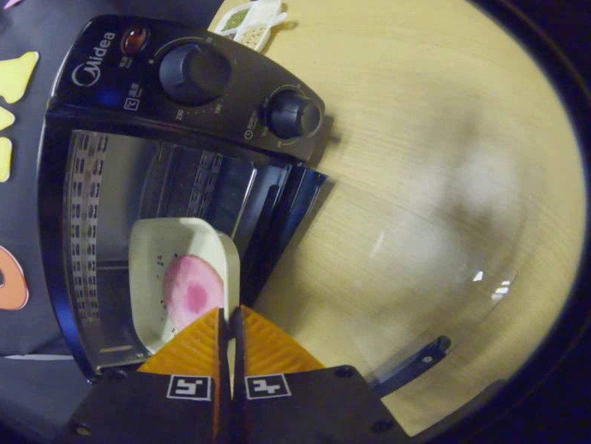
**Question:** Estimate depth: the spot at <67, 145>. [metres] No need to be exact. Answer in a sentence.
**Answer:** The distance between the lens and the spot at <67, 145> is 0.06 metres.

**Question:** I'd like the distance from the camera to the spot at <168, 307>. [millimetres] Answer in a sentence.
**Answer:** The z-distance from the camera to the spot at <168, 307> is 183 millimetres.

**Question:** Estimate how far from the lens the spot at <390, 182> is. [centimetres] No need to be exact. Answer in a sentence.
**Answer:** The estimated depth of the spot at <390, 182> from the camera is 18 centimetres.

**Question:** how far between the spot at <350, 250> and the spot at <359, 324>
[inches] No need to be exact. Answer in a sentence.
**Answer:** As the crow flies, the spot at <350, 250> to the spot at <359, 324> is 3 inches.

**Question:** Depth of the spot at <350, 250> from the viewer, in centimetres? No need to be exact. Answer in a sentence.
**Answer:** From the viewpoint of this photo, the spot at <350, 250> is 21 centimetres away.

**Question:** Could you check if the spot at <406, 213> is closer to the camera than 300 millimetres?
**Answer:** Yes.

